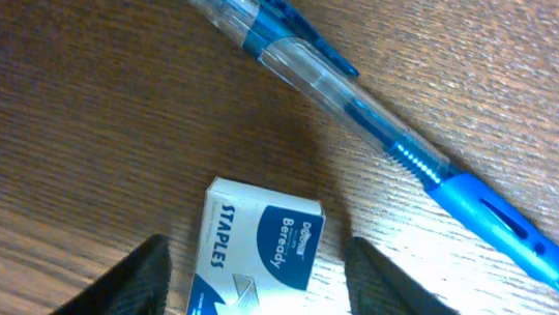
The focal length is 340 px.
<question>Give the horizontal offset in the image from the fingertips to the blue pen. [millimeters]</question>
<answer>Approximately 3 mm to the left.</answer>
